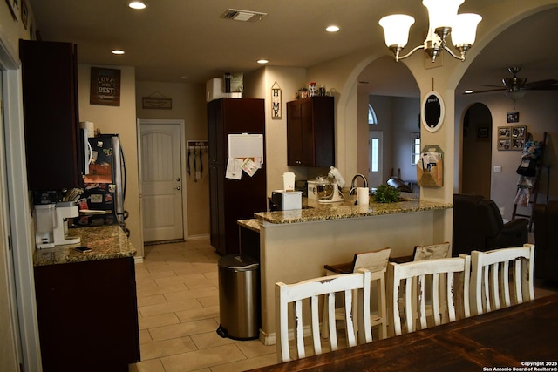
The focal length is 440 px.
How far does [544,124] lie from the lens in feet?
27.1

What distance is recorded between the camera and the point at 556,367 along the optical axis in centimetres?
151

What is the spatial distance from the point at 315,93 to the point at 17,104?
3.68 metres

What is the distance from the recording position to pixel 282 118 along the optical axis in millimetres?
6082

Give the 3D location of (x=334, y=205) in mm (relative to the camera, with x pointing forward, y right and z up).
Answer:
(4441, 555, -192)

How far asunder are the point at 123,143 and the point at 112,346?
11.5ft

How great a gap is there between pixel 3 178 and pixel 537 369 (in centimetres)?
259

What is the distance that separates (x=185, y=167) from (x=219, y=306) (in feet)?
12.1

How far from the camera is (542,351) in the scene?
1641 mm

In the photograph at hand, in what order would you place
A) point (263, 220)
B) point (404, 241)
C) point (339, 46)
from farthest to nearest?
point (339, 46)
point (404, 241)
point (263, 220)

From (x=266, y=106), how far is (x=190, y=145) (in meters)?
1.89

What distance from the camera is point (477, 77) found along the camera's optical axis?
731 centimetres

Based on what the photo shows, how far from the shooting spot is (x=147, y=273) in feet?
18.2

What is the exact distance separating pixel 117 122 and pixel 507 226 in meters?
4.94

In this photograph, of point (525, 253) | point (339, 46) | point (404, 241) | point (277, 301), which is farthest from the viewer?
point (339, 46)

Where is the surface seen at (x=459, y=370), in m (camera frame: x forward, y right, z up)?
(1.51, 0.62, -0.63)

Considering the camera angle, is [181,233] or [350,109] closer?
[350,109]

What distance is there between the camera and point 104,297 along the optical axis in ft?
9.11

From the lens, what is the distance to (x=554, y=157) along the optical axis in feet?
26.8

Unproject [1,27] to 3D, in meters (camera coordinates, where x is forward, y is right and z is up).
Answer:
(1.95, -1.22, 0.70)

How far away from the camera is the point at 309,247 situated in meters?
3.60

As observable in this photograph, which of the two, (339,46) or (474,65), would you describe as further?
(474,65)

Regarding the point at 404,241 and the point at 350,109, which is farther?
the point at 350,109
